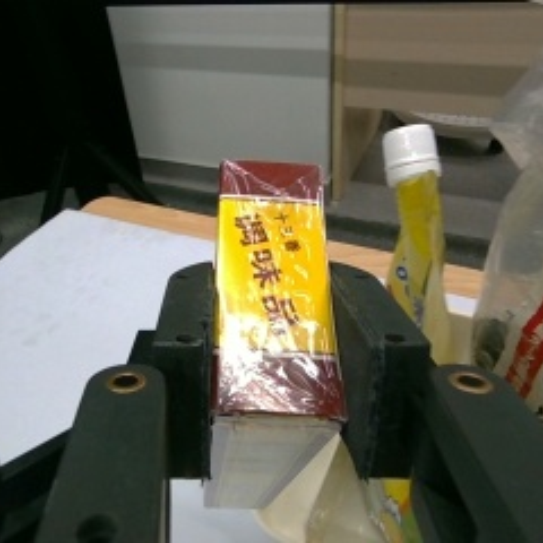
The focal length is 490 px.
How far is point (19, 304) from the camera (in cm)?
47.3
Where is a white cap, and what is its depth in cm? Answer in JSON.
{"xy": [410, 157], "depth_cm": 18.7}
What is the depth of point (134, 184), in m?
1.527
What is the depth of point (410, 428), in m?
0.076
